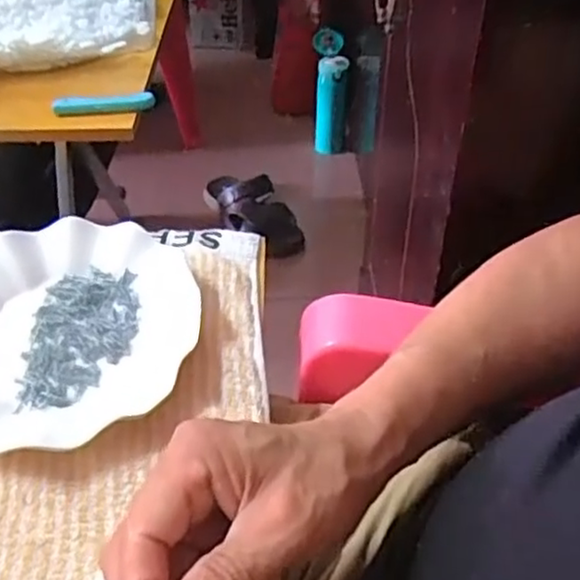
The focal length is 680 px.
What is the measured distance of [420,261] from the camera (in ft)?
1.955

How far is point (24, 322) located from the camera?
0.441m

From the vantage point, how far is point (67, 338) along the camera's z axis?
43.1 centimetres

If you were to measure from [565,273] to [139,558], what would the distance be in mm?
279

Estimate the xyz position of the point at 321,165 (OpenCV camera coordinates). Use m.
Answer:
(0.070, -0.287, 1.543)

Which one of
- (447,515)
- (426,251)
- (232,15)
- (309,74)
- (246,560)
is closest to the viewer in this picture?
(246,560)

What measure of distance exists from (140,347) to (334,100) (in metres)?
1.108

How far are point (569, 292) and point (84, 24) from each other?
59.8cm

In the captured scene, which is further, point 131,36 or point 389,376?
point 131,36

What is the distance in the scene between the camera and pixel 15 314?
0.446 meters

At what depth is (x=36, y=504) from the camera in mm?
359

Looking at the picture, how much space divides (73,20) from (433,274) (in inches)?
19.50

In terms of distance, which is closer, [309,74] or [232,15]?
[309,74]

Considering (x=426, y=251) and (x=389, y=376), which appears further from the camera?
(x=426, y=251)

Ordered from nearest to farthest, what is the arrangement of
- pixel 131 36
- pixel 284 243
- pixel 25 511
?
pixel 25 511
pixel 131 36
pixel 284 243

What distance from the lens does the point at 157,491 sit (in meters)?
0.274

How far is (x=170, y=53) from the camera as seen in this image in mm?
1487

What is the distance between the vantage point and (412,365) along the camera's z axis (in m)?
0.371

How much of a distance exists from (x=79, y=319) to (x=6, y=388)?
0.063 m

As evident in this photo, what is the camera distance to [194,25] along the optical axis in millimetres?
1852

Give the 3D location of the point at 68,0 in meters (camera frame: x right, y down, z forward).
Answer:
(-0.269, -0.352, 0.771)

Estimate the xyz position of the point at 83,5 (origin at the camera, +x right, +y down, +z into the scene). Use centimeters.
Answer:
(-24.9, -34.2, 76.5)

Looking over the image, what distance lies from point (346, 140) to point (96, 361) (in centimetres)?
119.4
